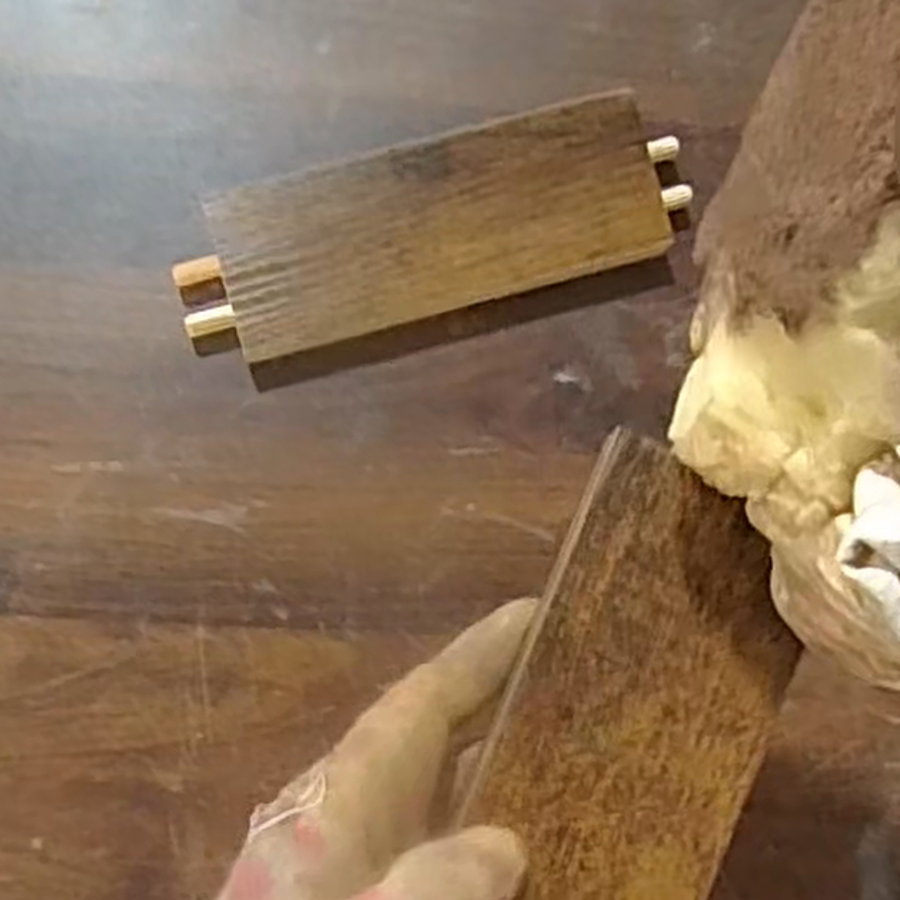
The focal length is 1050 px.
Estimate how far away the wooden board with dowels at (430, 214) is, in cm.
41.8
